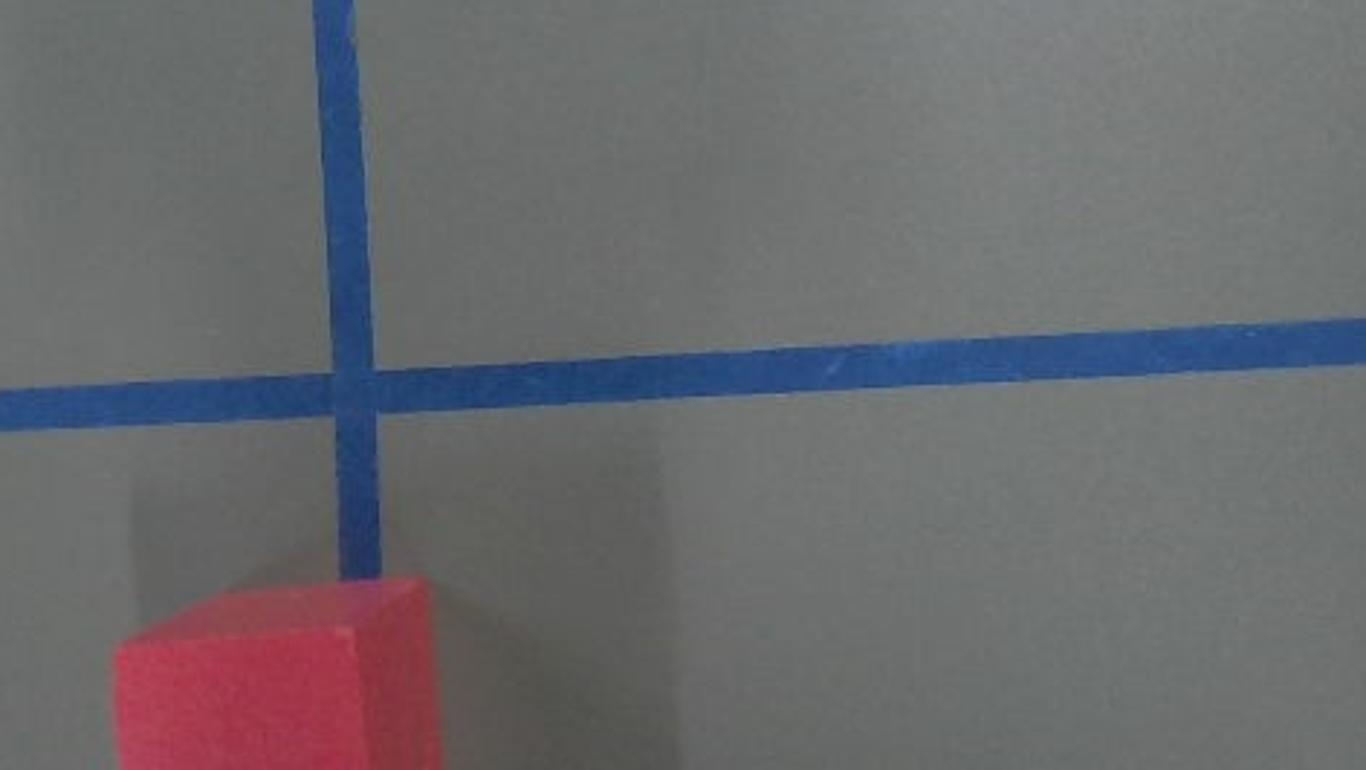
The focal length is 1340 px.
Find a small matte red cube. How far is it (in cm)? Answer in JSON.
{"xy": [279, 745], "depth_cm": 25.4}
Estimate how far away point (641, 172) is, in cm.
30.6
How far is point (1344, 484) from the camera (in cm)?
28.5
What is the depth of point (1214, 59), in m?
0.29
